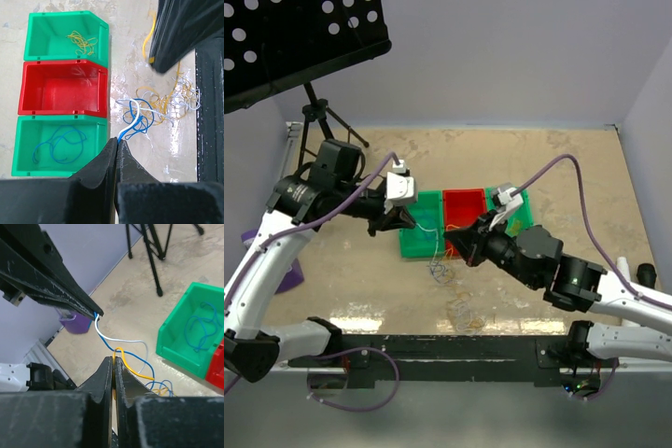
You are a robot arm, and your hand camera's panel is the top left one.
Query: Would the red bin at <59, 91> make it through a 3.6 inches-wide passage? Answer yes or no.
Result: No.
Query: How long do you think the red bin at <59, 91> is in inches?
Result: 7.2 inches.
